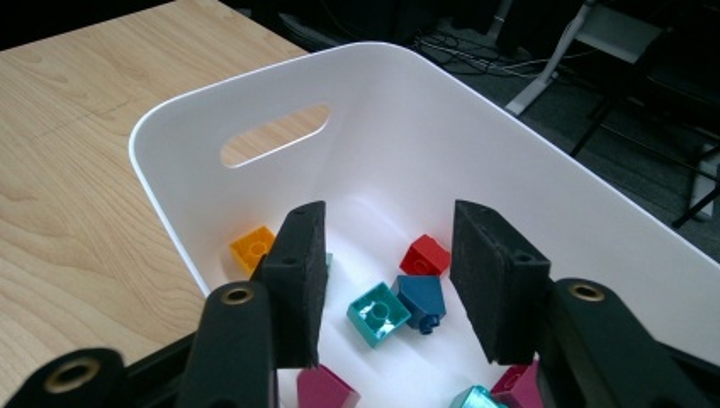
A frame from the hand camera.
- How far is it from the red brick located at (425,254) over to the dark blue brick located at (421,298)?
(A) 0.4 cm
(B) 1.7 cm
(C) 3.5 cm
(D) 0.8 cm
- (C)
- What's the depth to the dark blue brick located at (421,298)?
(A) 25.3 cm
(B) 14.0 cm
- (A)
- Tell me: the orange brick located at (252,249) or the bin located at (204,119), which is nearer the camera?
(A) the orange brick
(B) the bin
- (B)
- Straight-line distance, the teal brick located at (379,311) to the point at (187,191)?
(A) 22.5 cm
(B) 14.7 cm
- (B)
- Estimate the camera's range to the teal brick located at (379,311).
(A) 45.1 cm
(B) 25.6 cm
(C) 14.5 cm
- (B)
- Estimate the camera's range to the red brick located at (425,254).
(A) 19.2 cm
(B) 27.4 cm
- (B)
- Compute the depth of the point at (24,184) in camera coordinates.
(A) 30.5 cm
(B) 54.7 cm
(C) 98.0 cm
- (A)
- camera to the point at (187,191) distance pls
(A) 21.2 cm
(B) 38.2 cm
- (A)
